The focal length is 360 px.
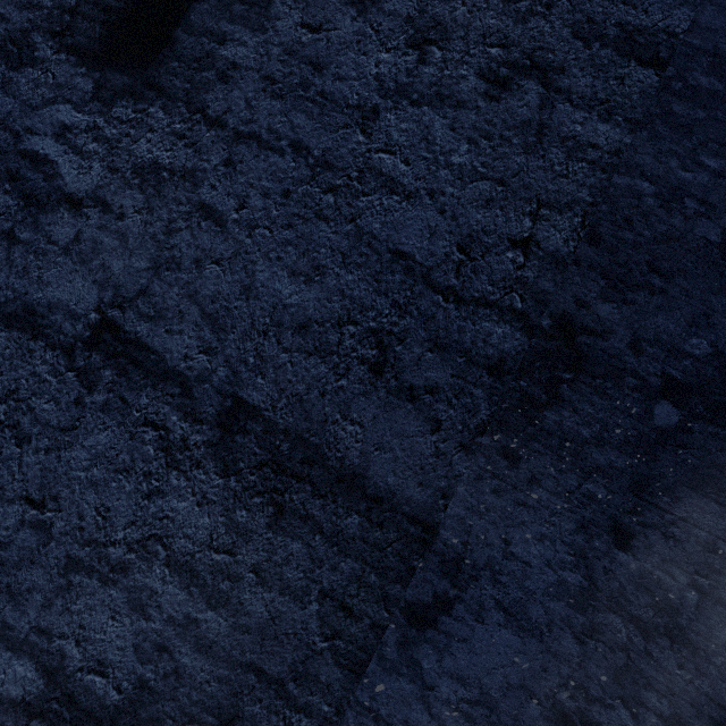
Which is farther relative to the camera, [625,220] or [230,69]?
[625,220]

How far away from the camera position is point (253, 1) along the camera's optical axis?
4.13 feet

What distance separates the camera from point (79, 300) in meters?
1.19

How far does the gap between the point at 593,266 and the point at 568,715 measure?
383 cm

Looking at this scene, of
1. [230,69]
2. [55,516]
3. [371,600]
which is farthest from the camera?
[230,69]

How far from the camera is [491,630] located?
10.4 ft

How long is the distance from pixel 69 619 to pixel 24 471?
1.53 feet

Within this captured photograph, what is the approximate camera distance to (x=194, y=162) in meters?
1.21

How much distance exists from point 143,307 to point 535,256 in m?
1.23

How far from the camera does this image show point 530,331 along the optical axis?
3.48 ft

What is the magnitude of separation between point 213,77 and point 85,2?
0.60 metres

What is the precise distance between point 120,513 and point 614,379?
3782mm

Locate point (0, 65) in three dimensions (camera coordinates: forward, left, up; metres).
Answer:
(1.31, 1.31, 1.08)

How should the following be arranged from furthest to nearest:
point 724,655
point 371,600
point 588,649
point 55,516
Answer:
1. point 588,649
2. point 724,655
3. point 55,516
4. point 371,600

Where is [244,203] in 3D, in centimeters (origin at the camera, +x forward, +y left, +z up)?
(118, 38, 52)

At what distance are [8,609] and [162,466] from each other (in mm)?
626

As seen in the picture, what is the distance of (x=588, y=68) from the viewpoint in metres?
1.13

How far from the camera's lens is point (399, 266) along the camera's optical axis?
111cm

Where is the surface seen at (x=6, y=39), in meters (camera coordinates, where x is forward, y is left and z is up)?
(1.33, 1.30, 1.18)

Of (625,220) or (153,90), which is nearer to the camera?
(153,90)

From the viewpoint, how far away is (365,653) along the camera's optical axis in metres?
1.00

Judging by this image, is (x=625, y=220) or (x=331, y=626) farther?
(x=625, y=220)

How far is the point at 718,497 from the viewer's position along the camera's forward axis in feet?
9.36
